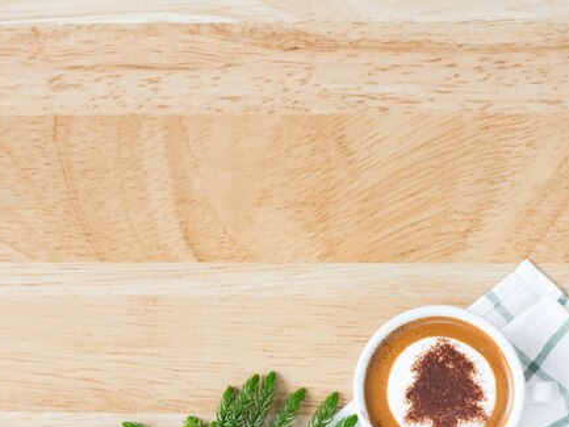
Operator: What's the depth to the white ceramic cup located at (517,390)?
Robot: 660 millimetres
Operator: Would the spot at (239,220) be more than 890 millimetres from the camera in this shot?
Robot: Nope
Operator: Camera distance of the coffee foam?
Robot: 674 millimetres
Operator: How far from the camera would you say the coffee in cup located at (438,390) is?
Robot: 669 millimetres
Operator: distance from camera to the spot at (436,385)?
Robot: 670 millimetres
